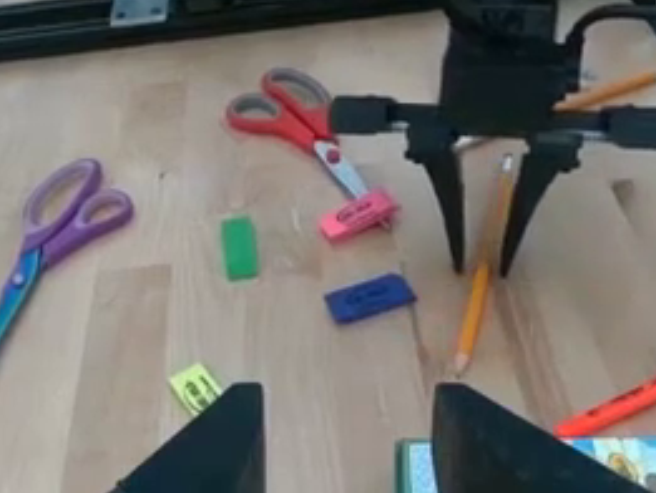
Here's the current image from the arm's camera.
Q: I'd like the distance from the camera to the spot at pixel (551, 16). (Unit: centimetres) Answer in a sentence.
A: Its depth is about 42.0cm.
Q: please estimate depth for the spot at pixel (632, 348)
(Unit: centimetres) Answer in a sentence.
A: I'd estimate 43.4cm.
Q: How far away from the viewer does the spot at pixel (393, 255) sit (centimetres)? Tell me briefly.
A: About 49.8cm from the camera.
